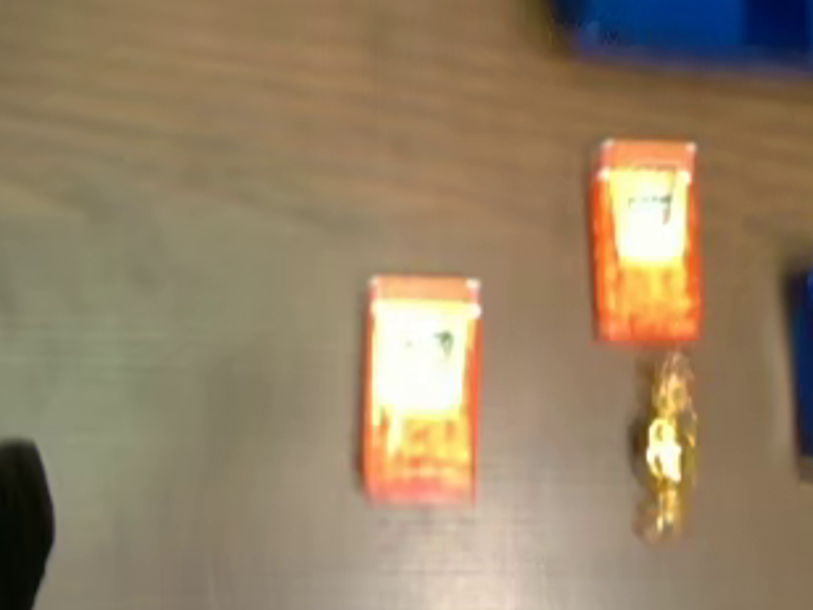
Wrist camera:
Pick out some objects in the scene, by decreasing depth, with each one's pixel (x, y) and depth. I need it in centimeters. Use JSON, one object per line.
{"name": "orange snack packet", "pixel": [645, 233], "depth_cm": 31.9}
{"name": "gold wrapped candy", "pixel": [669, 434], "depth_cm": 30.9}
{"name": "orange snack packet", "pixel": [423, 347], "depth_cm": 30.0}

